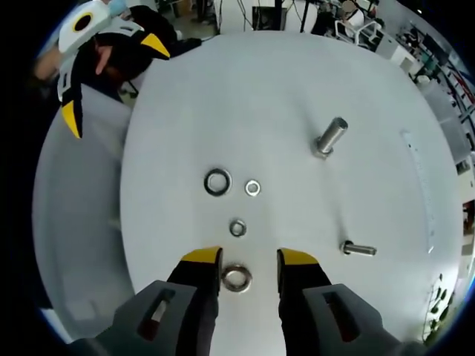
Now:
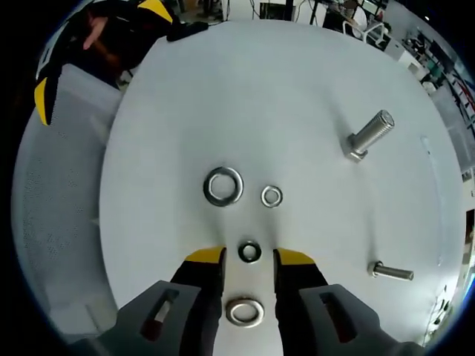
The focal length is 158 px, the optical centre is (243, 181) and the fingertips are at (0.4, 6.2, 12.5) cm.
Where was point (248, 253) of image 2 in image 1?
[236, 229]
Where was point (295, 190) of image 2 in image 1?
[272, 184]
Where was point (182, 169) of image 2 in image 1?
[188, 171]
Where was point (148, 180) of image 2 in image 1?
[161, 180]
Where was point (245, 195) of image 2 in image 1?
[233, 187]
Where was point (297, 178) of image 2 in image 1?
[272, 174]
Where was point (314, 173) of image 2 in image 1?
[286, 169]
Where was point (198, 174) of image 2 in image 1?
[198, 173]
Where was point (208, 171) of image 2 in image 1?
[206, 171]
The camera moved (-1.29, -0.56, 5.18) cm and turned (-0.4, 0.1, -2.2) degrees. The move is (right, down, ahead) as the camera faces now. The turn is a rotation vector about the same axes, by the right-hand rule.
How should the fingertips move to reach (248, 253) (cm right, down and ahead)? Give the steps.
Match in image 1: (236, 229)
Lens distortion: too large to triangulate
Depth by eye ≈ 11.8 cm
Right of the camera ≈ 0.4 cm
Down from the camera ≈ 5.8 cm
From the fingertips = (right, down, depth) − fingertips = (0.4, 5.8, 11.8) − (0.4, 6.2, 12.5) = (0.0, -0.4, -0.7) cm
Between the fingers? yes
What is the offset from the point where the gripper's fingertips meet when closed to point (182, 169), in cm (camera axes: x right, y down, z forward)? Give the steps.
Match in image 1: (188, 171)
Lens distortion: small
Without the rotation = (188, 171) rotated by (0.4, -0.1, 2.2) degrees = (188, 168)
Shift in x = 188 − 182 = 6 px, too small to triangulate
Depth by eye ≈ 13.9 cm
Right of the camera ≈ -5.6 cm
Down from the camera ≈ -1.1 cm
From the fingertips = (right, down, depth) − fingertips = (-5.6, -1.1, 13.9) − (0.4, 6.2, 12.5) = (-6.0, -7.3, 1.4) cm
Between the fingers? no
